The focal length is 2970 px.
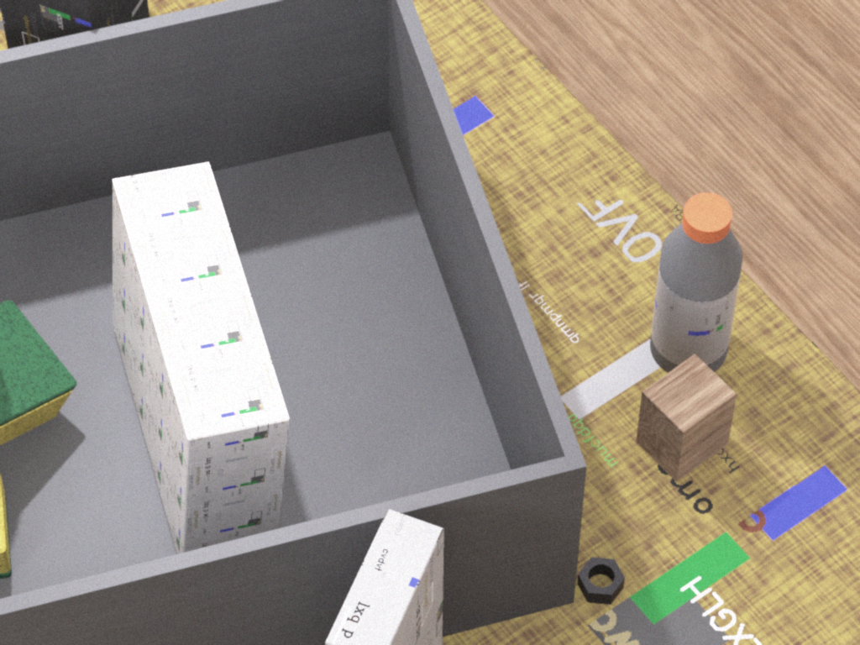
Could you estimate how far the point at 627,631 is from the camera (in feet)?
6.13

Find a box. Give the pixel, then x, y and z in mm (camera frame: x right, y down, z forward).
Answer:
[196, 359], at (-141, 22, 1783)

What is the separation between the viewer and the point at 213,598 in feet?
5.71

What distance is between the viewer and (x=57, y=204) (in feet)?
6.70

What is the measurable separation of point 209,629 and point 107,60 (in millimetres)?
396

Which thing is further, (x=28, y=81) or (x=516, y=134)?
(x=516, y=134)

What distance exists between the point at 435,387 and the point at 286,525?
0.14 meters

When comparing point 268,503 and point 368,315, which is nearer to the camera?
point 268,503

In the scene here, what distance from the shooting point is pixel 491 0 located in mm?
3210

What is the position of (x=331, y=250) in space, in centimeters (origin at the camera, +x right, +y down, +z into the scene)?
(-6.7, -4.9, 202.5)

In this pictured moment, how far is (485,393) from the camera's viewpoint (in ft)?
6.41

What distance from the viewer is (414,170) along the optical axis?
2019mm

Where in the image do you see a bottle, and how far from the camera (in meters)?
(697, 286), 1.882 meters

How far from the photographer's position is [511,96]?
2102 millimetres

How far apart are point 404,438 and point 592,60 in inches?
50.68

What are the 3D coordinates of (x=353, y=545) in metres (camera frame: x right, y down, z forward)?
(-0.045, 0.130, 1.735)

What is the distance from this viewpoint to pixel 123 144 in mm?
2007

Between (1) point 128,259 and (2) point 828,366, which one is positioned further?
(2) point 828,366

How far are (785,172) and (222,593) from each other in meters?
1.47
